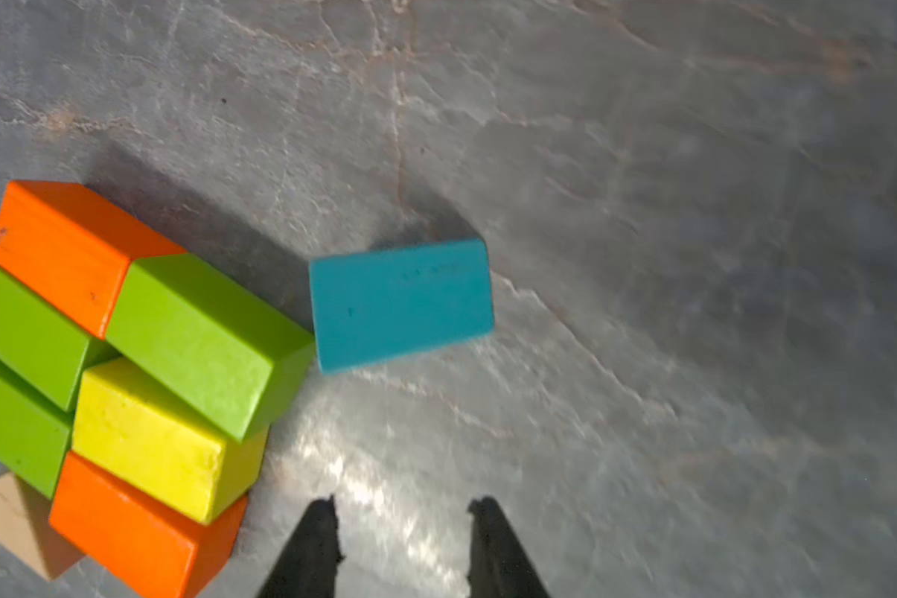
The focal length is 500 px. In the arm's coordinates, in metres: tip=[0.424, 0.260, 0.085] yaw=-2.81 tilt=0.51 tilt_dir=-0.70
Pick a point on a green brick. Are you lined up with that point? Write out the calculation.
Green brick: at (213, 347)
Going straight down, the gripper lands at: (460, 405)
Offset right in the picture ≈ -0.072 m
Offset up in the picture ≈ 0.018 m
Picture right, in the arm's axes = (cos(yaw), sin(yaw)) = (cos(-2.81), sin(-2.81)) = (-0.946, -0.326)
Picture up, in the arm's axes = (-sin(yaw), cos(yaw)) = (0.326, -0.946)
Move = offset right · picture right + offset up · picture up = -0.072 · (-0.946, -0.326) + 0.018 · (0.326, -0.946) = (0.074, 0.006) m
Goal = tip + move = (0.424, 0.260) + (0.074, 0.006) = (0.498, 0.266) m
Length of the move = √(0.074² + 0.006²) = 0.074 m
Lined up (within 0.02 m)? 0.074 ≥ 0.02, so no
